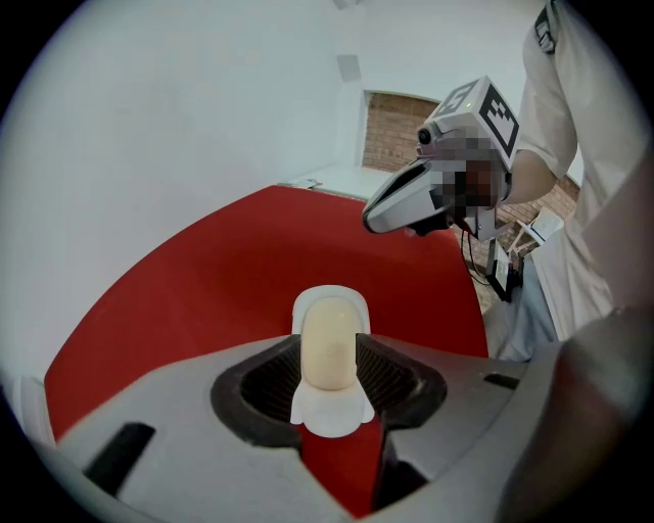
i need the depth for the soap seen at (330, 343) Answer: 0.141 m
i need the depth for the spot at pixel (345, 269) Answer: 0.304 m
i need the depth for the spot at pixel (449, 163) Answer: 0.102 m
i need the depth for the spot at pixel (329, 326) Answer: 0.149 m
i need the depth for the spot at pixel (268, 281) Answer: 0.264 m
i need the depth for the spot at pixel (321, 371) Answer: 0.131 m
